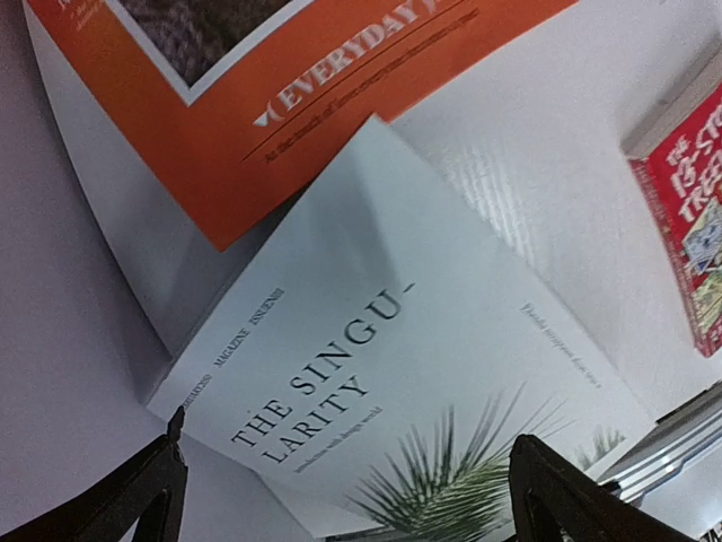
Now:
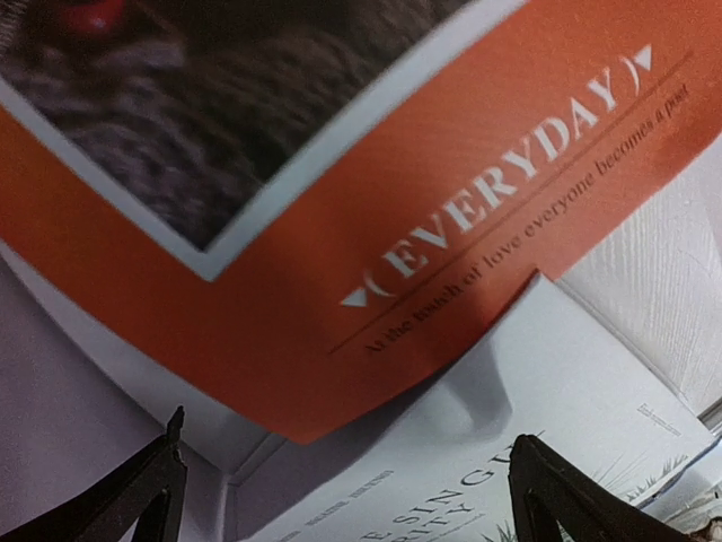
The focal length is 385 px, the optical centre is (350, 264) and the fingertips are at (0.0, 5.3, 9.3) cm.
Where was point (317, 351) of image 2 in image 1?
[237, 157]
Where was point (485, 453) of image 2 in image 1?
[360, 295]
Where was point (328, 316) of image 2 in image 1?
[245, 132]
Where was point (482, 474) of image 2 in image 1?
[363, 329]
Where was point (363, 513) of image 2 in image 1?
[263, 357]
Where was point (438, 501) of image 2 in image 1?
[328, 361]
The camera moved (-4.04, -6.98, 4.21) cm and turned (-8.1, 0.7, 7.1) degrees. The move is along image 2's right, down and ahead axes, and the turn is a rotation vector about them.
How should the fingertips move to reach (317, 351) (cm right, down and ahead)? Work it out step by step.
In image 1: (237, 157)
Lens distortion: small
With the camera's turn undone = (237, 157) rotated by (8.1, -0.7, -7.1) degrees = (210, 111)
Disparity in y = 111 − 351 = -240 px
Pixels from centre = 111 − 264 = -153 px
Depth = (focal length × move down − pixels from centre × move ahead) ÷ disparity = (385 × (-6.98) − (-153) × 4.21) ÷ (-240) = (-2687.3 − (-644.13)) ÷ (-240) = -2043.17 ÷ (-240) = 8.5 cm
Right of the camera = (x − centre x) × depth ÷ focal length = (317 − 350) × 8.5 ÷ 385 = -0.7 cm
Down from the camera = (y − centre y) × depth ÷ focal length = (351 − 264) × 8.5 ÷ 385 = 1.9 cm
Offset = (right, down, depth) − fingertips = (-0.7, 1.9, 8.5) − (0.0, 5.3, 9.3) = (-0.7, -3.4, -0.8) cm
Is that point where the fingertips would close? no
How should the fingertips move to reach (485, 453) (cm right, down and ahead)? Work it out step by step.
In image 1: (360, 295)
Lens distortion: too large to triangulate
Estimated depth ≈ 10.6 cm
Right of the camera ≈ 4.2 cm
Down from the camera ≈ 5.9 cm
Offset = (right, down, depth) − fingertips = (4.2, 5.9, 10.6) − (0.0, 5.3, 9.3) = (4.2, 0.6, 1.3) cm
Is that point where the fingertips would close? maybe
